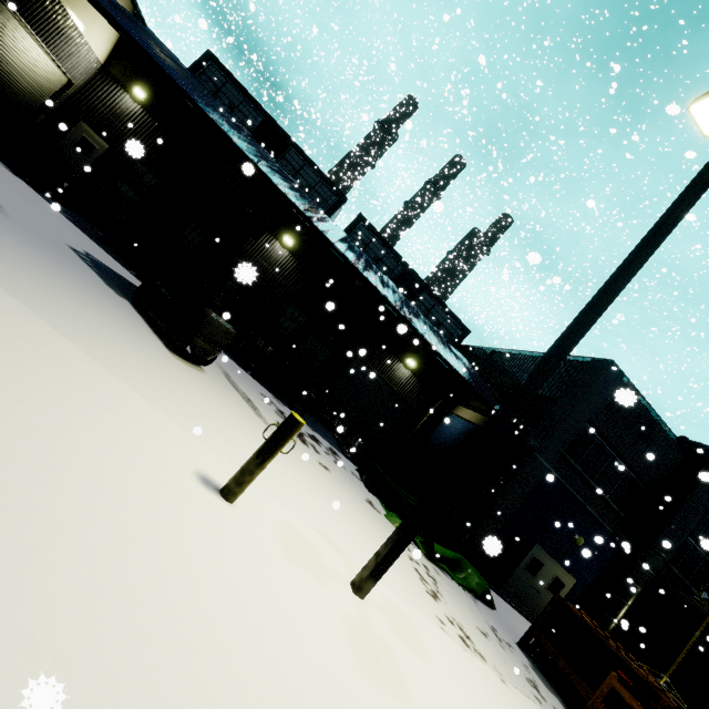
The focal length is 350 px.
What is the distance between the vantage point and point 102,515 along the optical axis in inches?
95.2

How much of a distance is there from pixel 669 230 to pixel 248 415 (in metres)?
8.11

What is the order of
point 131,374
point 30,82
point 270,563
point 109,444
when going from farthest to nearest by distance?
point 30,82
point 131,374
point 270,563
point 109,444

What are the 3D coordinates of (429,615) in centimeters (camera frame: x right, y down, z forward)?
(131, 456, 619)

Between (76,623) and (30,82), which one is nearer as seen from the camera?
(76,623)

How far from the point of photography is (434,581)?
8.48 meters

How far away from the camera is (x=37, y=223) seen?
803 cm

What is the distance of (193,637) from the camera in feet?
7.15

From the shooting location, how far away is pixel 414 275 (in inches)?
922

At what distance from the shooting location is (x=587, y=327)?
4.75 m

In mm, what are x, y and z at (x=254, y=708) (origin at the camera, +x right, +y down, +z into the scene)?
(-595, 2100, 2104)

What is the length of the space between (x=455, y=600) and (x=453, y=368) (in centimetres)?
819

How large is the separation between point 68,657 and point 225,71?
26.0 meters

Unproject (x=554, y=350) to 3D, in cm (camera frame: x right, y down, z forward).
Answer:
(266, -5, 472)

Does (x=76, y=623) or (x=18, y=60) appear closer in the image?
(x=76, y=623)

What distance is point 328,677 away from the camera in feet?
9.19

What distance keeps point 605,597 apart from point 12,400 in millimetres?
20472

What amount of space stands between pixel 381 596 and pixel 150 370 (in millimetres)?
4894

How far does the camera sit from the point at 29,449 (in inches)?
95.1

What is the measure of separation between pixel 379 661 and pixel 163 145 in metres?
21.0

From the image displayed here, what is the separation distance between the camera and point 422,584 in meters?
7.47

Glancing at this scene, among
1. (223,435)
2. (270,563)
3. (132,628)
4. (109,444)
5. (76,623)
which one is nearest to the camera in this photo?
(76,623)

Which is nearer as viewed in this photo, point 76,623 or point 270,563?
point 76,623
